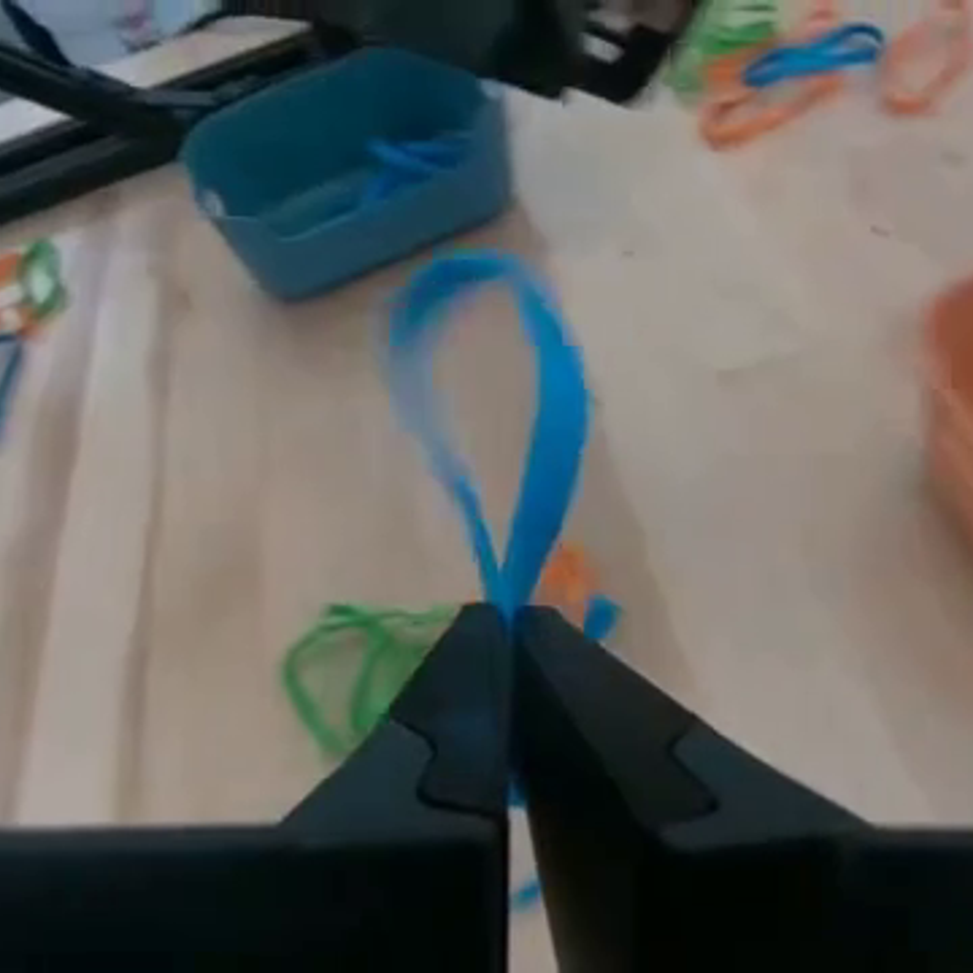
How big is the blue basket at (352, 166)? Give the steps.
Physical size: about 13.9 cm
Edge pixels: (212, 225), (499, 100)
Size in the image = sqrt((499 - 212)^2 + (225 - 100)^2) = 313 px
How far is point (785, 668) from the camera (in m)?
0.260
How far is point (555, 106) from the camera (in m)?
0.473
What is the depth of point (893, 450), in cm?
29.2
